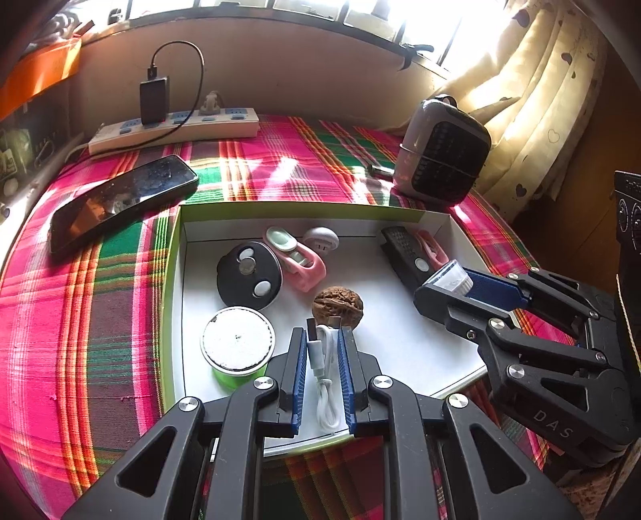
Which is further into the scene, the small heater @ [440, 152] or the phone @ [120, 200]? The small heater.
Is the green-and-white tin @ [237, 344] further back in the scene than the black disc @ [248, 275]? No.
Can you tell me whether the surface at [416, 407] or the white plug @ [321, 237] is closer to the camera? The surface at [416, 407].
The power strip @ [214, 127] is further than the pink clip @ [300, 263] by how much? (in mm) 109 mm.
